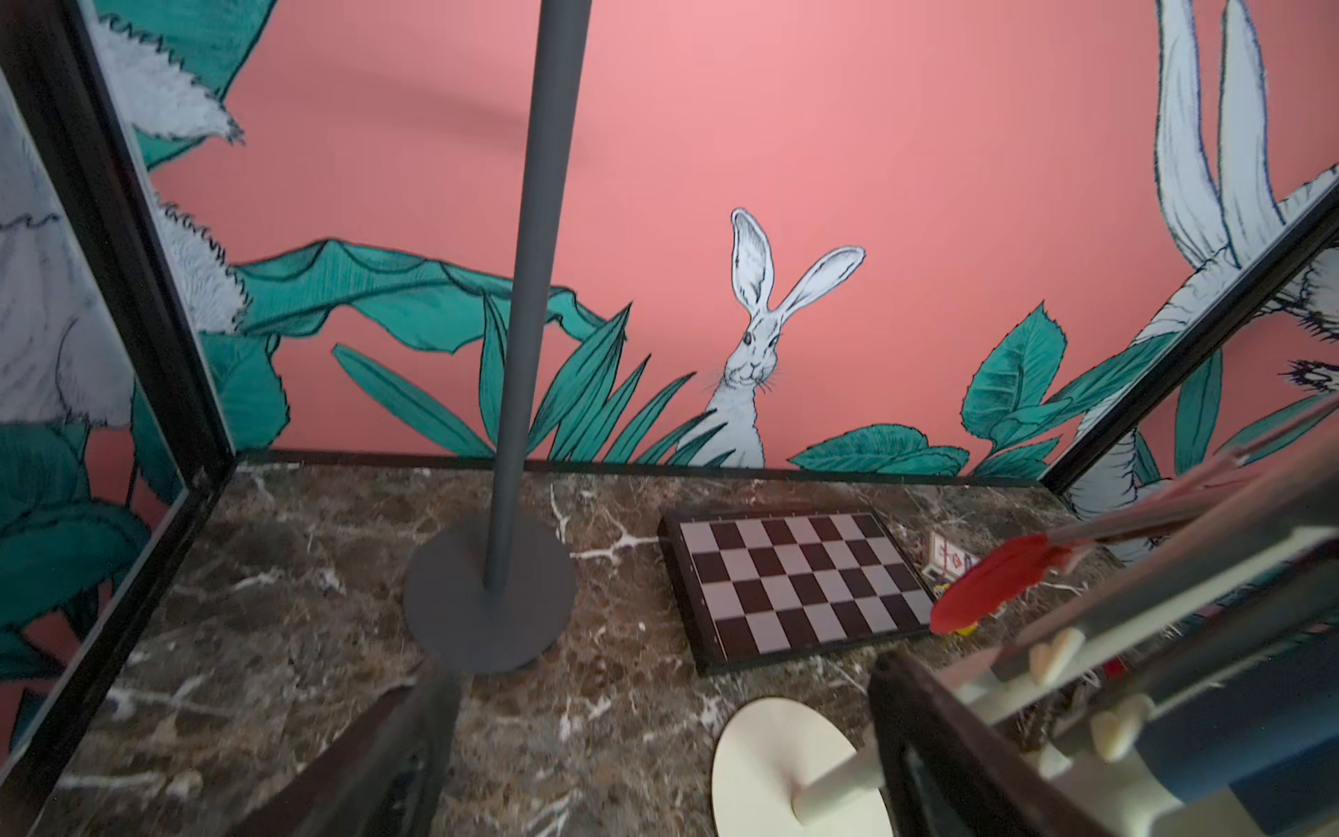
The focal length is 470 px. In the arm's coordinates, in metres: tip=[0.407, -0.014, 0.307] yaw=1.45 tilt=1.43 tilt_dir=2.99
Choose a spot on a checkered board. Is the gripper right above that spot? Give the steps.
Checkered board: pixel (792, 585)
Spot straight below the gripper: below the picture
Gap right in the picture ≈ 0.202 m
Gap up in the picture ≈ 0.231 m
Picture right, in the arm's axes = (cos(yaw), sin(yaw)) = (cos(1.45), sin(1.45)) = (0.121, 0.993)
Picture up, in the arm's axes = (-sin(yaw), cos(yaw)) = (-0.993, 0.121)
Move = gap right × picture right + gap up × picture up = 0.202 × (0.121, 0.993) + 0.231 × (-0.993, 0.121) = (-0.205, 0.229) m
Target = tip + move = (0.407, -0.014) + (-0.205, 0.229) = (0.202, 0.215) m
Length of the move = √((-0.205)² + 0.229²) = 0.307 m
Lined up (within 0.02 m)? 0.307 ≥ 0.02, so no
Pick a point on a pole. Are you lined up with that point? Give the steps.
Pole: pixel (527, 280)
Spot straight below the gripper: below the picture
Gap right in the picture ≈ -0.066 m
Gap up in the picture ≈ 0.180 m
Picture right, in the arm's axes = (cos(yaw), sin(yaw)) = (cos(1.45), sin(1.45)) = (0.121, 0.993)
Picture up, in the arm's axes = (-sin(yaw), cos(yaw)) = (-0.993, 0.121)
Move = gap right × picture right + gap up × picture up = -0.066 × (0.121, 0.993) + 0.180 × (-0.993, 0.121) = (-0.187, -0.044) m
Target = tip + move = (0.407, -0.014) + (-0.187, -0.044) = (0.220, -0.058) m
Length of the move = √((-0.187)² + (-0.044)²) = 0.192 m
Lined up (within 0.02 m)? 0.192 ≥ 0.02, so no
